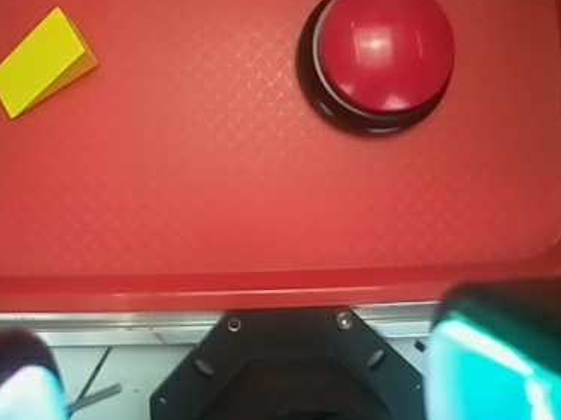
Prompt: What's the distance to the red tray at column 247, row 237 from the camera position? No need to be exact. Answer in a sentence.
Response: The distance between the lens and the red tray at column 247, row 237 is 11 inches.

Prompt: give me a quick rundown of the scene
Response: A red tray with a textured floor fills most of the view, holding a yellow wedge block at the upper left and a red domed button on a black base at the upper right. Below the tray's edge there's a metal strip and a pale surface, with a black bolted part of the gripper at bottom center. Blurry dark fingertips with bright cyan or pale faces show at the two lower corners.

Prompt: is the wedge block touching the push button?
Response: No, there's a clear gap between them.

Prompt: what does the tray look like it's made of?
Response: Textured plastic, by the look of it.

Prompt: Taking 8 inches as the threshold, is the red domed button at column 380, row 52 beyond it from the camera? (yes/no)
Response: Yes.

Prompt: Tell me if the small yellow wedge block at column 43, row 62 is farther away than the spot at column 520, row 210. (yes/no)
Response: No.

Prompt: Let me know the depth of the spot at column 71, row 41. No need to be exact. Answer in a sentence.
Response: Seen from the camera, the spot at column 71, row 41 lies at a depth of 10 inches.

